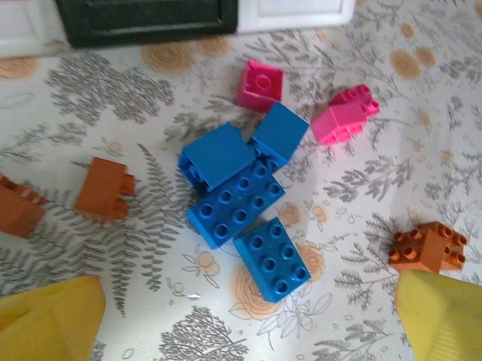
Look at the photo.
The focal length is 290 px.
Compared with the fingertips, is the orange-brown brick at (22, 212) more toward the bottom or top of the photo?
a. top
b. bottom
a
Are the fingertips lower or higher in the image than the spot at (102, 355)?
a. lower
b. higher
b
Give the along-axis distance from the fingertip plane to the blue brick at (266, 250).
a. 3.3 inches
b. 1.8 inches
a
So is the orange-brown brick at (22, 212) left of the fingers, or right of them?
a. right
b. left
b
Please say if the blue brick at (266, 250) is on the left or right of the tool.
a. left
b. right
b
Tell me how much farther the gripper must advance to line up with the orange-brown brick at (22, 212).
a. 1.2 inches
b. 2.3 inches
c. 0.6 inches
b
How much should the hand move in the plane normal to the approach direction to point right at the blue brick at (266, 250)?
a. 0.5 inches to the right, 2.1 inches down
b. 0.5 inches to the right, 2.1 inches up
a
